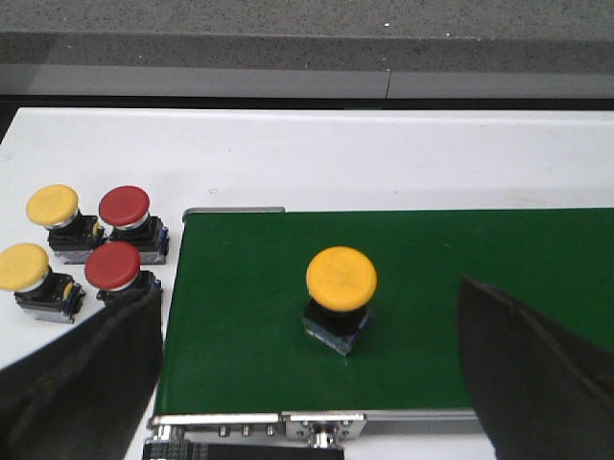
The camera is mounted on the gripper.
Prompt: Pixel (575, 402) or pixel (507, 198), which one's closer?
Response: Pixel (575, 402)

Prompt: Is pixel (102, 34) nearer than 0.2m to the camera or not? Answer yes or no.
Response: No

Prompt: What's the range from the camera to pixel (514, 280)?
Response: 0.333m

